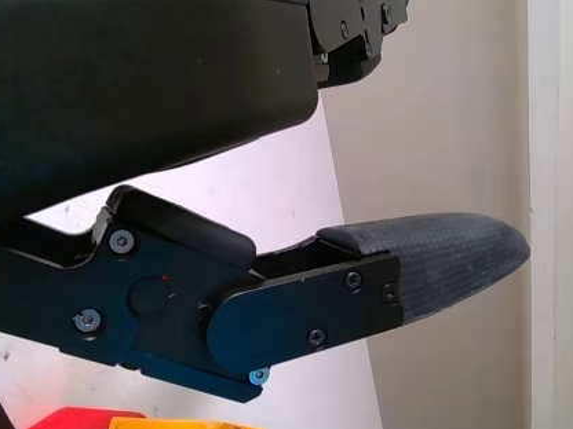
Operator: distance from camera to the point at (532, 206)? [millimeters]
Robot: roughly 553 millimeters
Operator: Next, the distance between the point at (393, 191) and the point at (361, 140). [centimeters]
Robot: roughly 7.1 centimeters
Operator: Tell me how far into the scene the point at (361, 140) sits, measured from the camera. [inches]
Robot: roughly 24.4 inches
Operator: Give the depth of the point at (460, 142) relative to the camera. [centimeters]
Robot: roughly 58.9 centimeters
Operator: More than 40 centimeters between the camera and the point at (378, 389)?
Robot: yes
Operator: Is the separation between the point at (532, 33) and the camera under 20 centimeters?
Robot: no
